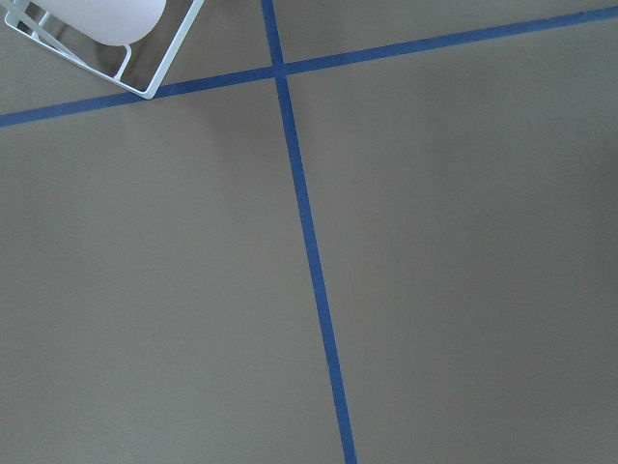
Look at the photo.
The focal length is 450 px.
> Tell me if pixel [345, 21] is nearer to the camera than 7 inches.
no
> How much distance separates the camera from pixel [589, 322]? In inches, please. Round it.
15
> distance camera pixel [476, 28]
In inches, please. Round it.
15
